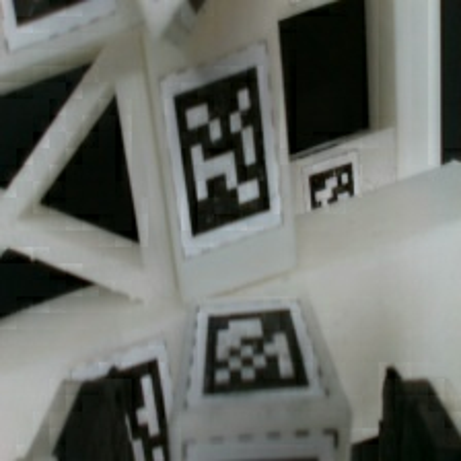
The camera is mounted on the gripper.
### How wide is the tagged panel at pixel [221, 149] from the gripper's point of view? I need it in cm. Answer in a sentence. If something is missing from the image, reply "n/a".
It measures about 2.8 cm.

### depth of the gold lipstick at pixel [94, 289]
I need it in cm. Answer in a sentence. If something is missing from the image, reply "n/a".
n/a

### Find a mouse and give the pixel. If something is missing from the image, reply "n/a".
n/a

